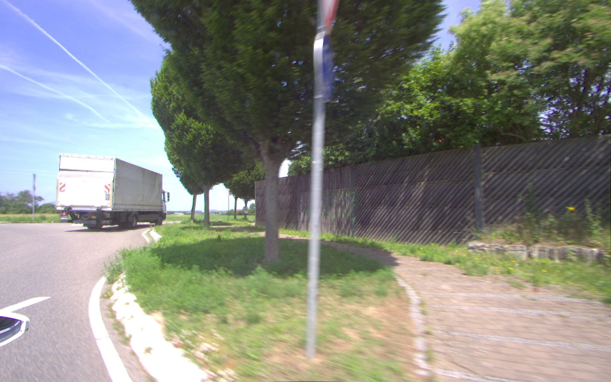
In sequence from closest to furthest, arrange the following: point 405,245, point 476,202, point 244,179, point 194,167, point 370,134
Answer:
point 476,202 → point 405,245 → point 370,134 → point 194,167 → point 244,179

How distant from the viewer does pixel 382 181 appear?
1185 cm

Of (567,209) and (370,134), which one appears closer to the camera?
(567,209)

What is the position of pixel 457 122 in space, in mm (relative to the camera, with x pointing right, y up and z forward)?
(4856, 2307, 10042)

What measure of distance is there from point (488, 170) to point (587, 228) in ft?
8.50

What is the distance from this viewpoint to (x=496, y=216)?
877 centimetres

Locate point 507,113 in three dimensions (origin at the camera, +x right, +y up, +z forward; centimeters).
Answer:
(547, 218, 849)

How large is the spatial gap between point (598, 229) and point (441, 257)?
10.3ft

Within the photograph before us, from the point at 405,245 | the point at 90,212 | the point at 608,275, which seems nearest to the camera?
the point at 608,275

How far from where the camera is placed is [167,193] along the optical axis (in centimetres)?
2368

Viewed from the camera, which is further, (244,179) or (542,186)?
(244,179)

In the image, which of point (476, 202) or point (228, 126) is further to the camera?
point (476, 202)

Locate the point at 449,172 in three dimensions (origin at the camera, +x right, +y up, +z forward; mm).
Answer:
(4526, 740, 9828)

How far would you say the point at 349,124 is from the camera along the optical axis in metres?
6.01

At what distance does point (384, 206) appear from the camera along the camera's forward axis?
11.7 meters

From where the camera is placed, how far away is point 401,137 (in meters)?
11.1

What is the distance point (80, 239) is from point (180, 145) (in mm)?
5056

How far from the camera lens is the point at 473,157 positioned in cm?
923

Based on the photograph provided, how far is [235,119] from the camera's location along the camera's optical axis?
17.8 feet

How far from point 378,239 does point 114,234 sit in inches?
452

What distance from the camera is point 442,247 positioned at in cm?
945

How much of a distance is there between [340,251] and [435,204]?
369 cm

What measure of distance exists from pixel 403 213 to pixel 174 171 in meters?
16.0
